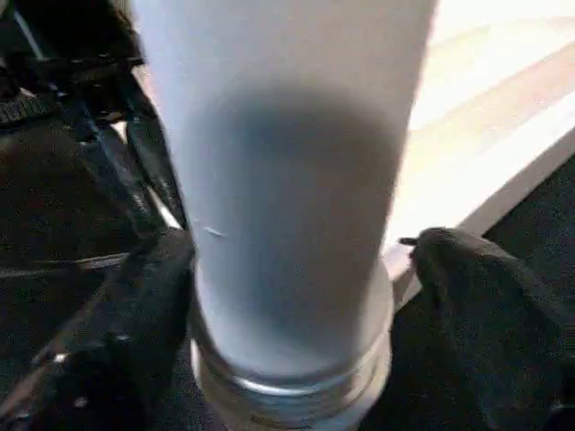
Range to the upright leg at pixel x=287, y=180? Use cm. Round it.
5 cm
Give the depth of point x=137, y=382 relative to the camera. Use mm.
65 mm
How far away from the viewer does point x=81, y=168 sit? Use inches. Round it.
8 in
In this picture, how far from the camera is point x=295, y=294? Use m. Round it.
0.06 m
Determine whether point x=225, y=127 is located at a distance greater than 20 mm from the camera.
yes
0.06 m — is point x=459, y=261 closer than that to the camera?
no
